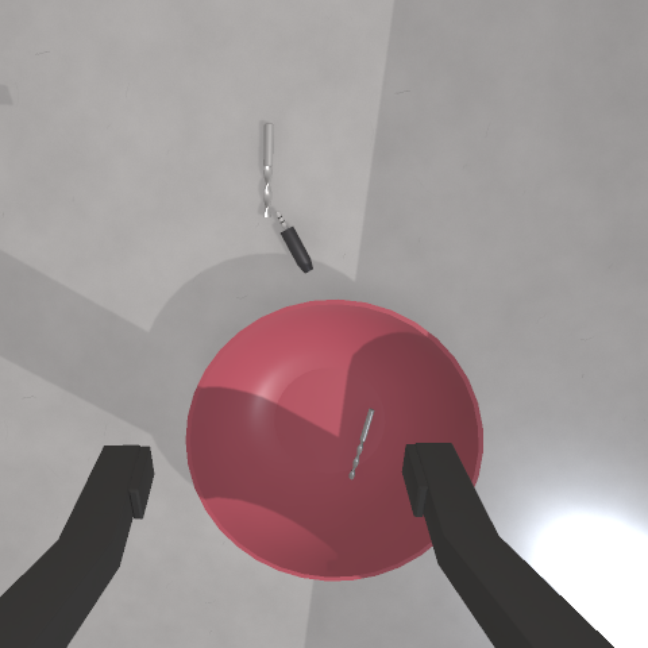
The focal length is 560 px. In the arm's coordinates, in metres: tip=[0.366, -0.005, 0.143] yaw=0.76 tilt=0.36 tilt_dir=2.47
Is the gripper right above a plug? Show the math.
Plug: at (294, 246)
Going straight down, the gripper lands at: (296, 317)
Offset right in the picture: about -0.002 m
Offset up in the picture: about 0.045 m
Picture right, in the arm's axes = (cos(yaw), sin(yaw)) = (cos(0.76), sin(0.76)) = (0.725, 0.689)
Picture up, in the arm's axes = (-sin(yaw), cos(yaw)) = (-0.689, 0.725)
Move = offset right * picture right + offset up * picture up = -0.002 * (0.725, 0.689) + 0.045 * (-0.689, 0.725) = (-0.032, 0.031) m
New position = tip + move = (0.366, -0.005) + (-0.032, 0.031) = (0.334, 0.026) m
Distance to move = sqrt((-0.032)^2 + 0.031^2) = 0.045 m
Lined up (within 0.02 m)? 0.045 >= 0.02, so no
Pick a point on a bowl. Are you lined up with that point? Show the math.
Bowl: at (309, 429)
Going straight down, the gripper lands at: (296, 317)
Offset right in the picture: about 0.009 m
Offset up in the picture: about -0.090 m
Picture right, in the arm's axes = (cos(yaw), sin(yaw)) = (cos(0.76), sin(0.76)) = (0.725, 0.689)
Picture up, in the arm's axes = (-sin(yaw), cos(yaw)) = (-0.689, 0.725)
Move = offset right * picture right + offset up * picture up = 0.009 * (0.725, 0.689) + (-0.090) * (-0.689, 0.725) = (0.069, -0.059) m
New position = tip + move = (0.366, -0.005) + (0.069, -0.059) = (0.435, -0.064) m
Distance to move = sqrt(0.069^2 + (-0.059)^2) = 0.091 m
Lined up (within 0.02 m)? 0.091 >= 0.02, so no
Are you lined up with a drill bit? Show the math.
Drill bit: at (267, 166)
Going straight down, the gripper lands at: (296, 317)
Offset right in the picture: about -0.020 m
Offset up in the picture: about 0.098 m
Picture right, in the arm's axes = (cos(yaw), sin(yaw)) = (cos(0.76), sin(0.76)) = (0.725, 0.689)
Picture up, in the arm's axes = (-sin(yaw), cos(yaw)) = (-0.689, 0.725)
Move = offset right * picture right + offset up * picture up = -0.020 * (0.725, 0.689) + 0.098 * (-0.689, 0.725) = (-0.082, 0.057) m
New position = tip + move = (0.366, -0.005) + (-0.082, 0.057) = (0.284, 0.052) m
Distance to move = sqrt((-0.082)^2 + 0.057^2) = 0.100 m
Lined up (within 0.02 m)? 0.100 >= 0.02, so no
